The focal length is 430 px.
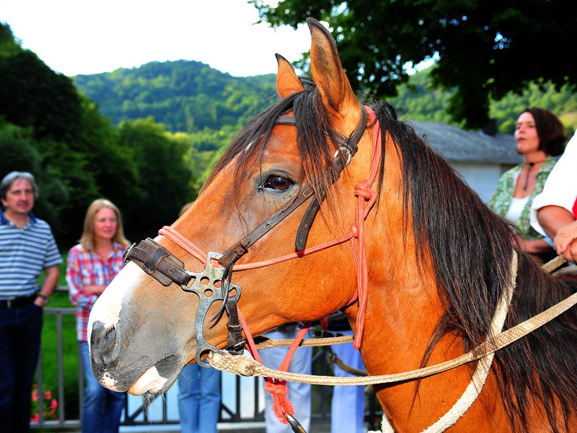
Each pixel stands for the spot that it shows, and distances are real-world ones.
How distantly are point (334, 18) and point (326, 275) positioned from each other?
947 centimetres

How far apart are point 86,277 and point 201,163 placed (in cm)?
6425

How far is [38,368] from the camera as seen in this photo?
4.82 m

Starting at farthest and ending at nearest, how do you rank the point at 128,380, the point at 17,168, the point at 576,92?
the point at 17,168 > the point at 576,92 > the point at 128,380

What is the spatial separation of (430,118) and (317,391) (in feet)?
85.2

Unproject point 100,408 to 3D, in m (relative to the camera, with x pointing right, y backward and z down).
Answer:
(-1.81, -4.13, 1.85)

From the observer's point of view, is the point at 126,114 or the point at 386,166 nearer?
the point at 386,166

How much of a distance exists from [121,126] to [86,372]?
56282 mm

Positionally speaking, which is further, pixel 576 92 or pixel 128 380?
pixel 576 92

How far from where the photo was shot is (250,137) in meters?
1.49

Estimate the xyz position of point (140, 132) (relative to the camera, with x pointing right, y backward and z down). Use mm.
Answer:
(-19273, -55640, -10908)

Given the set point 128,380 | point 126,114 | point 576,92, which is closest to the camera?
point 128,380

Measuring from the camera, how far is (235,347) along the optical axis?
1447 mm

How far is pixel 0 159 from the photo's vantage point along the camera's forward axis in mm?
22541

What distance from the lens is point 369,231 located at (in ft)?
4.75

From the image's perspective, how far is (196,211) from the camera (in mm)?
1442

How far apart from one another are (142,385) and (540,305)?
4.56ft

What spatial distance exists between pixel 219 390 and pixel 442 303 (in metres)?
3.57

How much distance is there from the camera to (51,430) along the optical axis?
16.2 feet

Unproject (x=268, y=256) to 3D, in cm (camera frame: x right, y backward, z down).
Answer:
(-7, -141, 13)

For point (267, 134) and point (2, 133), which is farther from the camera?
point (2, 133)

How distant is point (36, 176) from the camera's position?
24230mm

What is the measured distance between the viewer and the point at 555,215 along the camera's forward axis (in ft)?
6.08
